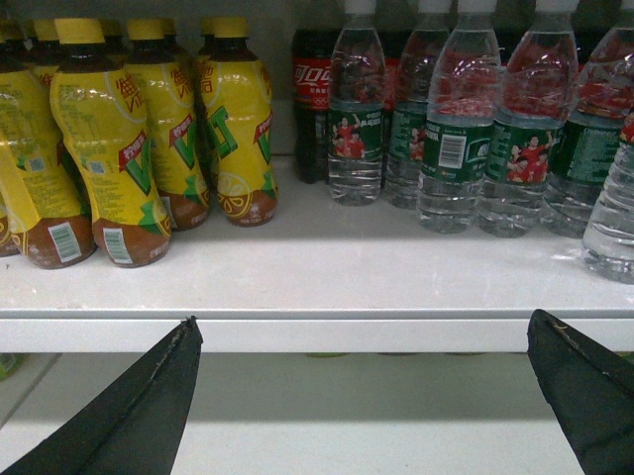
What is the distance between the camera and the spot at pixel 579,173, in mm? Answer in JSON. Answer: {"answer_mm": 384}
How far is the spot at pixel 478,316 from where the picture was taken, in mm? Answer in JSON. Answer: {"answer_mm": 325}
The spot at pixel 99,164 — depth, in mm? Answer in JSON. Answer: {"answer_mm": 317}
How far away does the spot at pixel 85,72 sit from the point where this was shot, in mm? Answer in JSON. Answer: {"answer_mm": 290}
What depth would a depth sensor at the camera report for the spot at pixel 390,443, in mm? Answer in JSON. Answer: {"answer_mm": 493}
